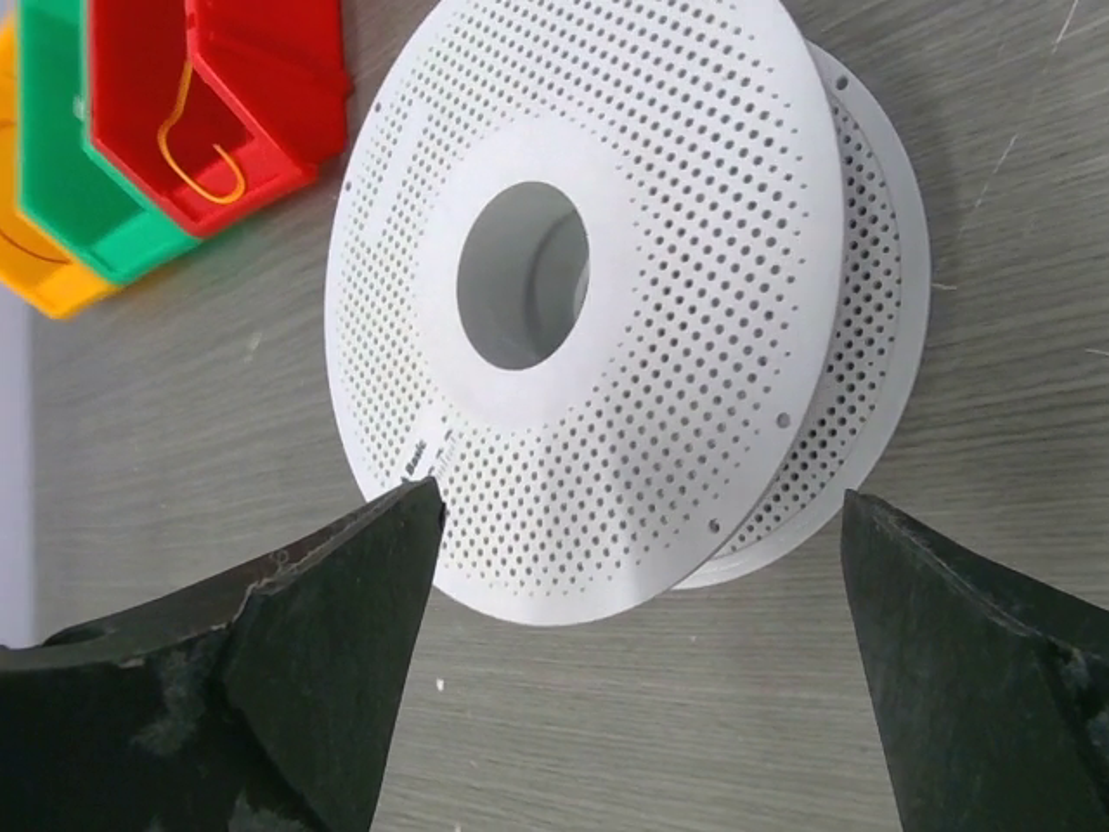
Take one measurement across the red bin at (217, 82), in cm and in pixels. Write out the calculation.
True span ≈ 13.6 cm
Edges: (89, 118), (345, 118)
Apparent span = 345 - 89 = 256 px
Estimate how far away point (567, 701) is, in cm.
28.9
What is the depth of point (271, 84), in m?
0.347
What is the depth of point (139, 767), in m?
0.063
